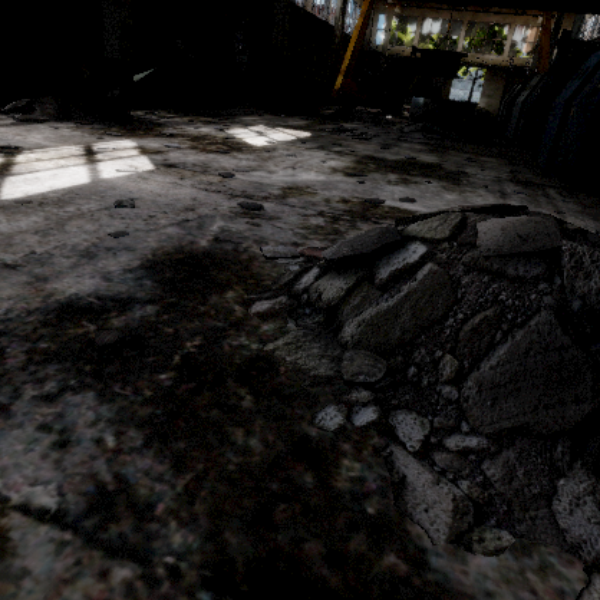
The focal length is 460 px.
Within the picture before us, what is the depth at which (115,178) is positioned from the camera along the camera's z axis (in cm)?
369

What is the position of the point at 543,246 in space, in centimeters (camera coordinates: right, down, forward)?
(89, -20, 164)

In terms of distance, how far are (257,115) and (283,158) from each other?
6.38 metres

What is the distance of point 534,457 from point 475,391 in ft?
0.79

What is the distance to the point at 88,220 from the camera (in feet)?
8.84

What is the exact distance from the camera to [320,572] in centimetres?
92

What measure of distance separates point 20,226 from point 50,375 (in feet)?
4.86

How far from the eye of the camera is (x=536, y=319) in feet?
4.79

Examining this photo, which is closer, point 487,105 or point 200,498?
point 200,498

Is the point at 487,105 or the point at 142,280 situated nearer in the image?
the point at 142,280

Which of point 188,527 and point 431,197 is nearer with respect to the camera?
point 188,527

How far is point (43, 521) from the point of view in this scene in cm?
97

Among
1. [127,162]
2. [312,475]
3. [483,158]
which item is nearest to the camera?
[312,475]

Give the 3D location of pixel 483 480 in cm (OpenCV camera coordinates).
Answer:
(46, 45, 116)

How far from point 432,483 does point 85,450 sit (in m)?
0.85

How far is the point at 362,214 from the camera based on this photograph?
11.4 ft

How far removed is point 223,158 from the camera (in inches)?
199

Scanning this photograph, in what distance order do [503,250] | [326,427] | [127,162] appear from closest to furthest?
[326,427]
[503,250]
[127,162]

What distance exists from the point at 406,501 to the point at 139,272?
5.05 ft

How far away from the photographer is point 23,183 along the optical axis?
3292 mm

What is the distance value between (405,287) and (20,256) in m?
1.74

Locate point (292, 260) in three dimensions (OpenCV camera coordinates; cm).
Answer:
(-4, -21, 242)

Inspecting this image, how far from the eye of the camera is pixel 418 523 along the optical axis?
1033 mm
